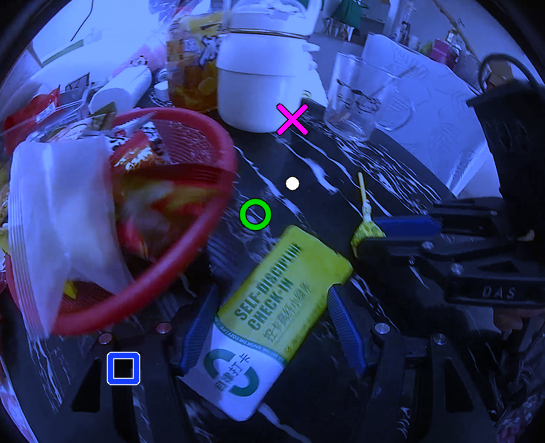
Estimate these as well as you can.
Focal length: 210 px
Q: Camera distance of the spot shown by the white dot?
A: 188 mm
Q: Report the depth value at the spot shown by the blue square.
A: 52 mm
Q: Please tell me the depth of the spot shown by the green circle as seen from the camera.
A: 162 mm
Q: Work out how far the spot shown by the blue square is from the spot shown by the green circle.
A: 133 mm
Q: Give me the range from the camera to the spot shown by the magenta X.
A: 232 mm
